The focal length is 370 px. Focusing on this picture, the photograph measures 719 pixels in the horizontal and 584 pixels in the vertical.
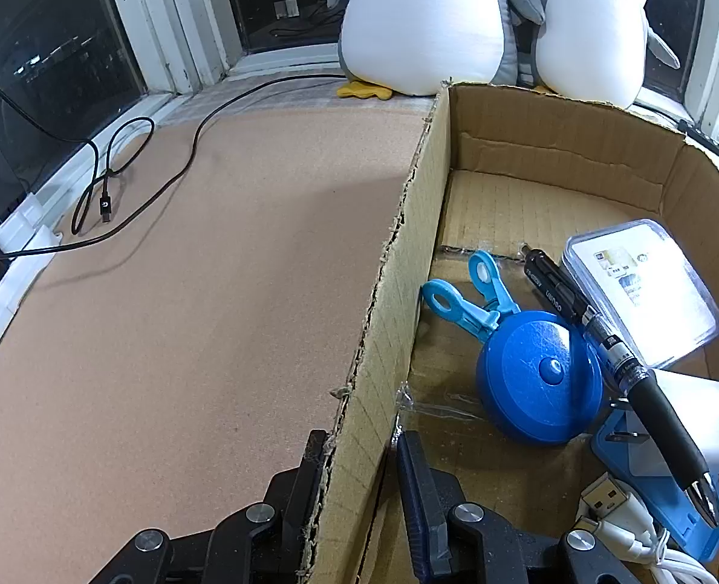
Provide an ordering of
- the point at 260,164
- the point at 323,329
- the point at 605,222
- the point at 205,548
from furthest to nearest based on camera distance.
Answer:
the point at 260,164 > the point at 605,222 > the point at 323,329 > the point at 205,548

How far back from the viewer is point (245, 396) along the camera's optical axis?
5.93 inches

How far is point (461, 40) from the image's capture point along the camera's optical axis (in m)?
0.272

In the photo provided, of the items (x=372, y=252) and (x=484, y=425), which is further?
(x=372, y=252)

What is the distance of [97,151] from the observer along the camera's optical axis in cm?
30.1

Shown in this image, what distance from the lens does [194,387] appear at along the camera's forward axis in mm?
156

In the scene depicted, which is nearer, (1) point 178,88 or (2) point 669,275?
(2) point 669,275

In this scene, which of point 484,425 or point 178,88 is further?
point 178,88

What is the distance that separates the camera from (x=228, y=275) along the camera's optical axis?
19.8 centimetres

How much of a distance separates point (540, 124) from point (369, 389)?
0.644 ft

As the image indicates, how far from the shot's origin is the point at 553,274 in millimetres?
142

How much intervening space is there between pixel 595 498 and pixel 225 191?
27.7 centimetres

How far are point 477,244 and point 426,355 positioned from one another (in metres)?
0.069

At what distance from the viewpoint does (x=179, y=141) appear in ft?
1.108

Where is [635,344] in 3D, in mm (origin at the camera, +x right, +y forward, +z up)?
(106, 113, -16)

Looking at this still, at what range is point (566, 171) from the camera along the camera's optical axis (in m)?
0.204

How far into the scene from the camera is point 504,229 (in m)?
0.187

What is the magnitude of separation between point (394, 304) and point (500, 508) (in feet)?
0.260

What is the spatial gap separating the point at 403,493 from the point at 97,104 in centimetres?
54.7

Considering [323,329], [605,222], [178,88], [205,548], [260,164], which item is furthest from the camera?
[178,88]

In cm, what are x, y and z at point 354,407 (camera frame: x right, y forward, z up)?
(-0.1, 7.8, -2.5)

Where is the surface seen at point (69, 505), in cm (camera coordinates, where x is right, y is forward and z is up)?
(-14.8, 12.0, -10.0)

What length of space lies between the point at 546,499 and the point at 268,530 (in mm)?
98
